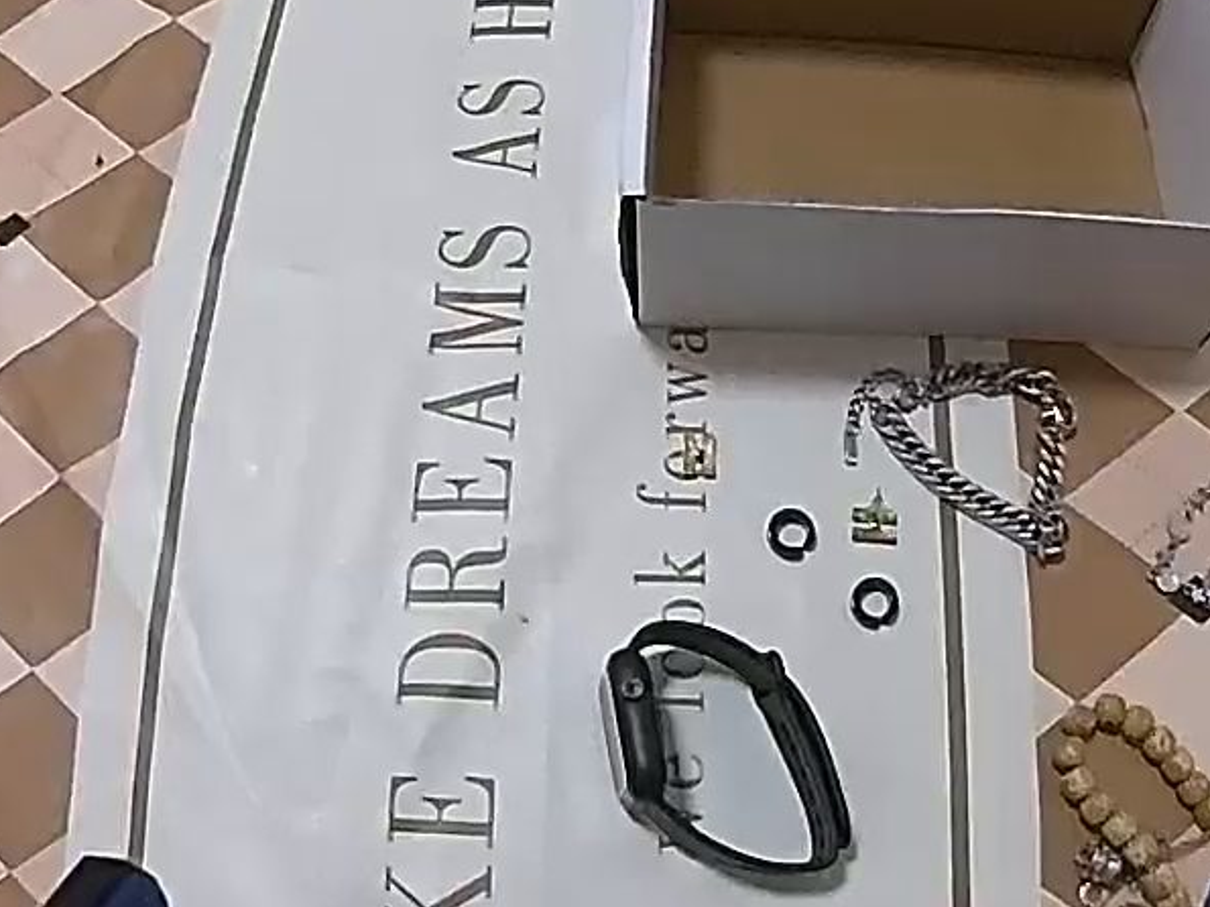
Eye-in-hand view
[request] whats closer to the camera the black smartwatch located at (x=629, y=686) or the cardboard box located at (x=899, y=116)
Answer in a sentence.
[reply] Depth-wise, of the black smartwatch located at (x=629, y=686) and the cardboard box located at (x=899, y=116), the nearer is the black smartwatch.
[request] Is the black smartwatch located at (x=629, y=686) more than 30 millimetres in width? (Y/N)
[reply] Y.
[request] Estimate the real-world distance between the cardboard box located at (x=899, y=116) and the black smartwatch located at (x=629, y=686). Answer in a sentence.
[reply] From the cardboard box located at (x=899, y=116) to the black smartwatch located at (x=629, y=686) it is 210 millimetres.
